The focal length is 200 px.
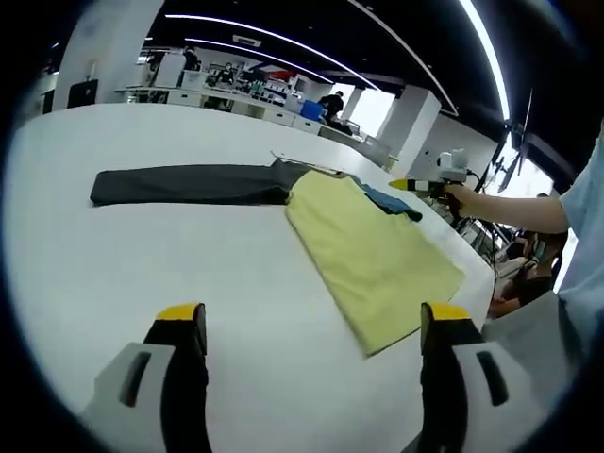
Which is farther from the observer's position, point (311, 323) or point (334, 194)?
point (334, 194)

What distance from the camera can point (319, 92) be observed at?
582.4 centimetres

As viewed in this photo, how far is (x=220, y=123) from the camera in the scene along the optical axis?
1.939 ft

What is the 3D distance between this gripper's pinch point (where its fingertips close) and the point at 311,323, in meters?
0.049

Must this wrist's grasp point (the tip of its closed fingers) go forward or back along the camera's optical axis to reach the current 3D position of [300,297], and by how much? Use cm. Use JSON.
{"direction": "forward", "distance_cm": 5.1}

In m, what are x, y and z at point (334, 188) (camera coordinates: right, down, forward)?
(0.050, -0.074, 0.425)

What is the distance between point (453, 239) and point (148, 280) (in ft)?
2.569

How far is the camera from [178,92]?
132.5 cm

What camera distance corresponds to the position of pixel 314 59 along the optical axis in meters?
4.416

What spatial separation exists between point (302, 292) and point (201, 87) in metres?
2.296

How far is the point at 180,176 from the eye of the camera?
9.76 inches

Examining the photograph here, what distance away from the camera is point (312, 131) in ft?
7.791

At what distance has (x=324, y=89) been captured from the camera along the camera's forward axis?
5753 millimetres

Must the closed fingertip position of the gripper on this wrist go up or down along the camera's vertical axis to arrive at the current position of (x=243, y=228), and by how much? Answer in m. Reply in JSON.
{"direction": "up", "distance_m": 0.043}

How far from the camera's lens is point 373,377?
0.125m

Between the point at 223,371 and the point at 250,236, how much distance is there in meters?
0.148

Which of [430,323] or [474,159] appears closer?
[430,323]

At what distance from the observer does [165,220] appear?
17.5cm

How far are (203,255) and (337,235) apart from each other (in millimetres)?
182

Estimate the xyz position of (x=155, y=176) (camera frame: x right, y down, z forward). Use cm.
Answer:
(-23.2, -6.9, 22.3)

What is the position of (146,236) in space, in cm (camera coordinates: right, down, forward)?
(-16.3, 1.4, 14.7)

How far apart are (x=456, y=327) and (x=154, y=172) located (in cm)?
37.3

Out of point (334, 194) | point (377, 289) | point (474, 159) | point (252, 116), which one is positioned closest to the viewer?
point (377, 289)

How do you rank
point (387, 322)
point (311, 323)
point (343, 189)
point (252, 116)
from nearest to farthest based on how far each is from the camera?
point (311, 323)
point (387, 322)
point (343, 189)
point (252, 116)

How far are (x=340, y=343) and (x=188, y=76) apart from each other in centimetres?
228.0

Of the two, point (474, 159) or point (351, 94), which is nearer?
point (474, 159)

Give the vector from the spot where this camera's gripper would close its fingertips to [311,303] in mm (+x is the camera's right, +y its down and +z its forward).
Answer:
(3, 25, 51)
